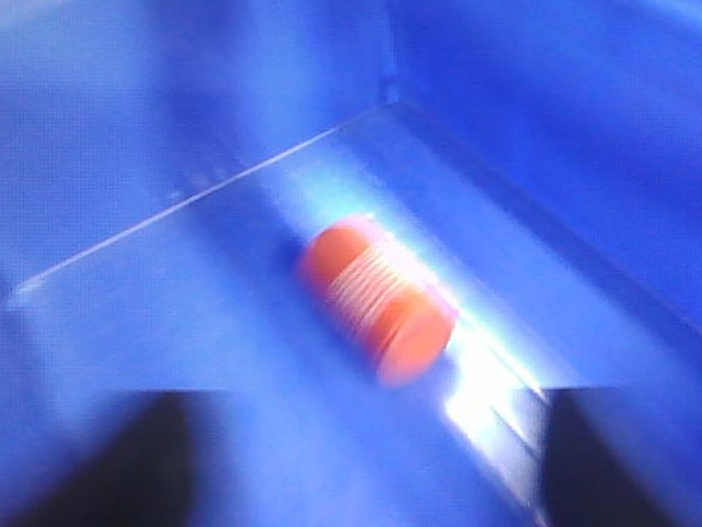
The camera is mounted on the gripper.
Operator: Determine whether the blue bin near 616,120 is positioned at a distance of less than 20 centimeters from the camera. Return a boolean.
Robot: false
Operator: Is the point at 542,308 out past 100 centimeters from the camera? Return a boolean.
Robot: false
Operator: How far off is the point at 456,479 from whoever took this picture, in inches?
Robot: From the viewpoint of this photo, the point at 456,479 is 13.6 inches away.
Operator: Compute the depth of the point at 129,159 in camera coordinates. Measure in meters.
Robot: The camera sees the point at 129,159 at a depth of 0.433 meters.
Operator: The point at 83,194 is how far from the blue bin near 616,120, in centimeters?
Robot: The direct distance between the blue bin near 616,120 and the point at 83,194 works out to 28.9 centimeters.
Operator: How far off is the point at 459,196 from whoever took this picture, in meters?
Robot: The point at 459,196 sits 0.450 meters from the camera.
